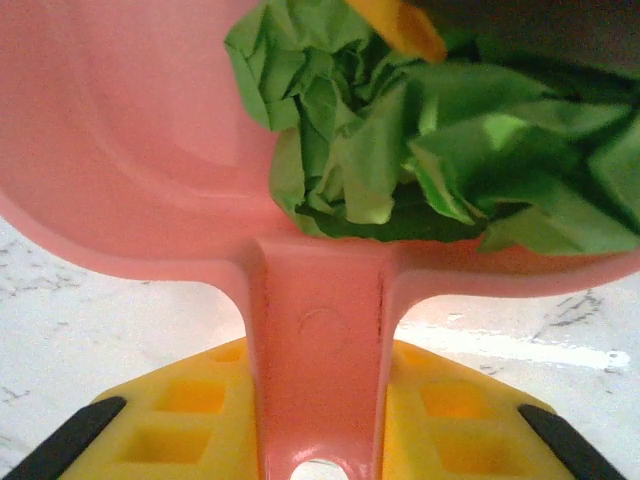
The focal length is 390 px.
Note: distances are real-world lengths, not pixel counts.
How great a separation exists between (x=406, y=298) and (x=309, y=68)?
4.5 cm

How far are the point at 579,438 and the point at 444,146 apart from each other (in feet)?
0.15

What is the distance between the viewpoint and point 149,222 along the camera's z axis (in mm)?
86

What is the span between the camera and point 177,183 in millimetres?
99

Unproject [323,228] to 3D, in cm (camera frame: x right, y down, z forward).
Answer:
(0.1, -0.2, 7.8)

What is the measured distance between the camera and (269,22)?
0.07 m

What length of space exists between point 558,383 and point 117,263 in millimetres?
118

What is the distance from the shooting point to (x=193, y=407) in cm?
6.7

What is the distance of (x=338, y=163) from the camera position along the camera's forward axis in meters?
0.07

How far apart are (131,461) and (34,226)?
43mm

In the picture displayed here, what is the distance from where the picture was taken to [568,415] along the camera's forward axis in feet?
0.37

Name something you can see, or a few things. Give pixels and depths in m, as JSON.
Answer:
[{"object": "white marble table", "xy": [90, 320], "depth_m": 0.132}, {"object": "pink dustpan", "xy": [129, 150], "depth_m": 0.098}, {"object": "paper scraps", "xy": [430, 150], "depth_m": 0.055}]

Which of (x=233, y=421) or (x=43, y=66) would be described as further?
(x=43, y=66)

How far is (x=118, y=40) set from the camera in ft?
0.30

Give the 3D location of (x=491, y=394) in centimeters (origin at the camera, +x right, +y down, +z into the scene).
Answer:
(2.9, 2.7, 6.6)

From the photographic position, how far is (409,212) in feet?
0.24

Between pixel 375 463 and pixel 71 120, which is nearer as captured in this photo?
pixel 375 463

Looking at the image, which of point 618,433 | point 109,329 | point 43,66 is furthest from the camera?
point 109,329
